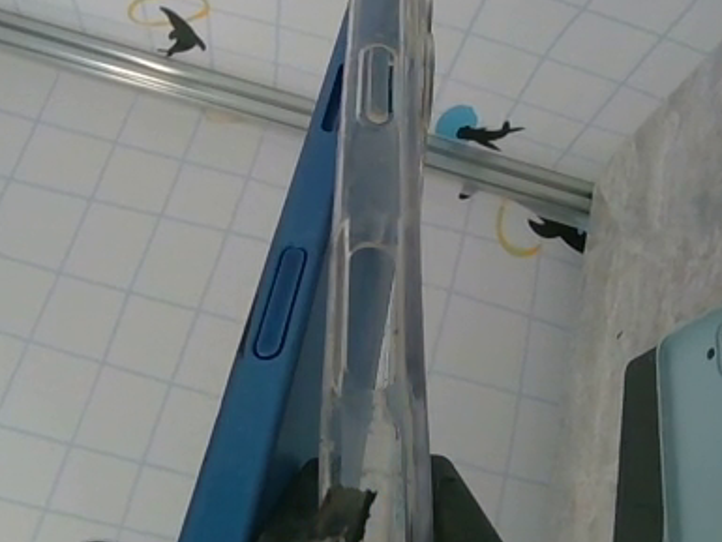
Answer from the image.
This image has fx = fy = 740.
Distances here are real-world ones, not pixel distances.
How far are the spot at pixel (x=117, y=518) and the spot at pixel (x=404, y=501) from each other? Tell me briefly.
About 0.686 m.

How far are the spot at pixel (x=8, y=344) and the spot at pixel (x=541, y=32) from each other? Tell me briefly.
About 0.589 m.

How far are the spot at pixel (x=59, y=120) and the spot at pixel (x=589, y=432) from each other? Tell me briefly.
About 0.637 m.

